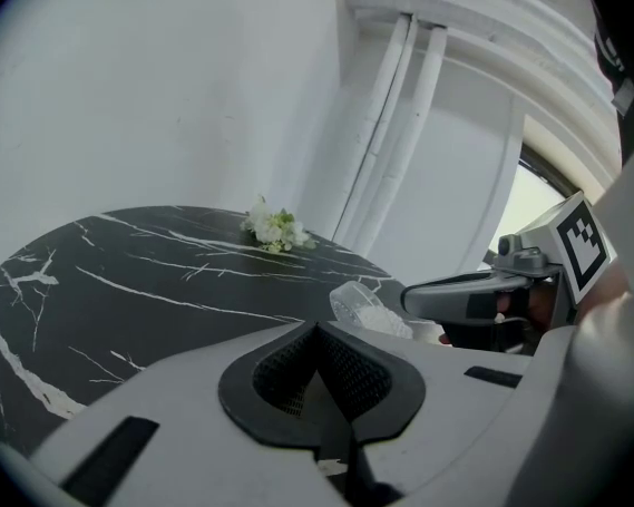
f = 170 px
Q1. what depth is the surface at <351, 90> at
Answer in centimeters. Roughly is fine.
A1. 71

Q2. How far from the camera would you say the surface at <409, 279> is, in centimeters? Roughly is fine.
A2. 90

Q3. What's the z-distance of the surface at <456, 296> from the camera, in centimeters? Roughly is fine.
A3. 11

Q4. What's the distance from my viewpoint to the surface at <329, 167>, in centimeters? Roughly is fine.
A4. 87

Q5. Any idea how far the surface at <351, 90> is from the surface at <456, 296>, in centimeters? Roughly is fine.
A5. 114

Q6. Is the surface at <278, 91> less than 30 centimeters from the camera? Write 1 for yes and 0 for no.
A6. 0

